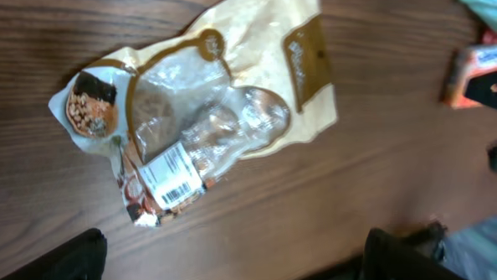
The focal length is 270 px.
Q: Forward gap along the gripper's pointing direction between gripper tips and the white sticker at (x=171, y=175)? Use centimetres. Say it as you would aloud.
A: Eleven centimetres.
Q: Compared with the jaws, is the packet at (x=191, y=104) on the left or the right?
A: Left.
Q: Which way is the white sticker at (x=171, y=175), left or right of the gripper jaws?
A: Left.
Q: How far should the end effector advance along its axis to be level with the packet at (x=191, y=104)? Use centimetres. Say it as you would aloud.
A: Thirteen centimetres.
